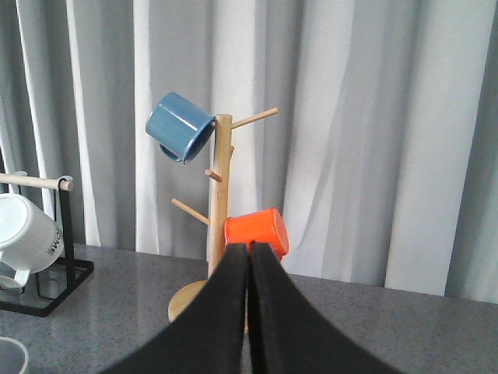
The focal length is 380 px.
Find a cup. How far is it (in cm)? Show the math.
Position in the image: (179, 125)
Edges: (152, 112), (204, 144)
Size in pixels = √((204 − 152)² + (144 − 112)²) = 61 px
Physical size ≈ 7.8 cm
Distance = focal length × physical size ÷ size in pixels = 380 × 7.8 ÷ 61 = 48.6 cm
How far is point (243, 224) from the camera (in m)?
0.510
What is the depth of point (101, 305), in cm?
57.0
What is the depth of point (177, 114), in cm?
48.4
